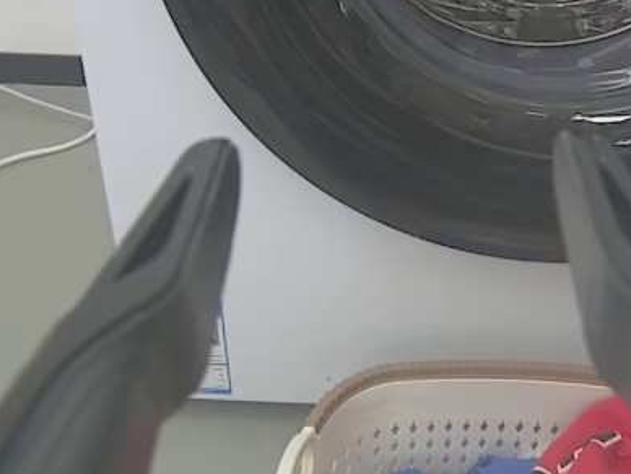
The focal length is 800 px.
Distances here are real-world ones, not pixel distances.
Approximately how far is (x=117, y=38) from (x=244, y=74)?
94mm

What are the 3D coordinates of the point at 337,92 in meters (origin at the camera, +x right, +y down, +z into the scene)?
(0.012, -0.088, 0.483)

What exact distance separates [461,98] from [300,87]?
0.338ft

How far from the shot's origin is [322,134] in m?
0.497

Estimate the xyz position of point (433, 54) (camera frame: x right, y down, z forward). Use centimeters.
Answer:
(7.5, -11.9, 50.9)

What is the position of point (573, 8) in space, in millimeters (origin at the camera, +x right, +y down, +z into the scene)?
(172, -152, 506)

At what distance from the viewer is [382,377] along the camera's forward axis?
573mm

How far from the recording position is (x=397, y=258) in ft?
1.952

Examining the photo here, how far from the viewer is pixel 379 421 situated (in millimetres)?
591

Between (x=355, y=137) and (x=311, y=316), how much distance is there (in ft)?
0.638

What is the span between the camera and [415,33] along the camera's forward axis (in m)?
0.508

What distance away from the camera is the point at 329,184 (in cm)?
51.8

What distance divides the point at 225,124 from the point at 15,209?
55.5 centimetres

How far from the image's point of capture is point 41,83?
124.7cm

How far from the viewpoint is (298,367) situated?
0.684 meters

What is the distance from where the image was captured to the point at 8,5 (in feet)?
3.846
